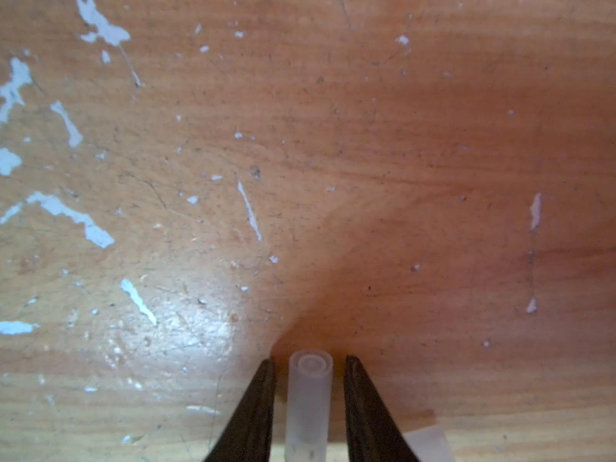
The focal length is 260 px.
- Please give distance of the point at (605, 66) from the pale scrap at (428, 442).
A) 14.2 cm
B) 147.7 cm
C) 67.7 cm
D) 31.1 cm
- A) 14.2 cm
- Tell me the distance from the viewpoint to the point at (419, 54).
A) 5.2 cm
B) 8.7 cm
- B) 8.7 cm
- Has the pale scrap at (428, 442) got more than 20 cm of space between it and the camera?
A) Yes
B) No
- B) No
